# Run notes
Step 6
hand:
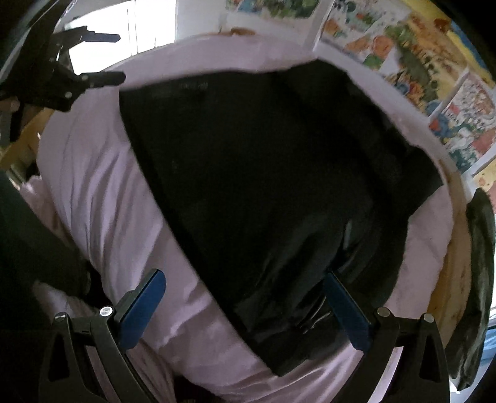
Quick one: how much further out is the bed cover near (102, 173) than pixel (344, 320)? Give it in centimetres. 10.2
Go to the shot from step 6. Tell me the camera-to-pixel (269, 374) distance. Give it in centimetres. 13.6
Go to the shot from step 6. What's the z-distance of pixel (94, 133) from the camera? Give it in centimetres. 18.5
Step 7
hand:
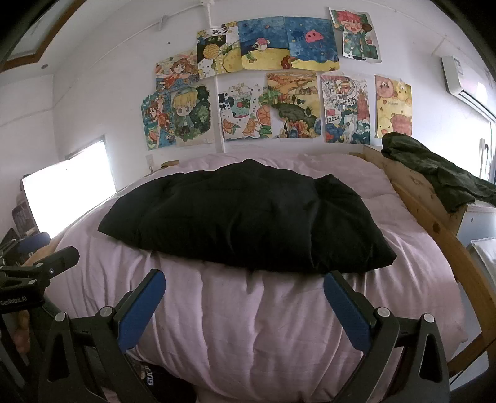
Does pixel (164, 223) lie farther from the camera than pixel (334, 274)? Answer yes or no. yes
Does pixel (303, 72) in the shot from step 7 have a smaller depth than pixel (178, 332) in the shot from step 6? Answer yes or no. no
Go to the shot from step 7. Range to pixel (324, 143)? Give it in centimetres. 87.0
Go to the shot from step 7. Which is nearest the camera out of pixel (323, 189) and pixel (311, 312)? pixel (311, 312)
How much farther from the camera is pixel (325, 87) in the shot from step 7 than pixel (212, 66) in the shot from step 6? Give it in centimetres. 40.6
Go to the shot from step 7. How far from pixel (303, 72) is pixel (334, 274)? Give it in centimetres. 98.7
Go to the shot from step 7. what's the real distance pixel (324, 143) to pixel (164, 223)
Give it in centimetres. 88.6
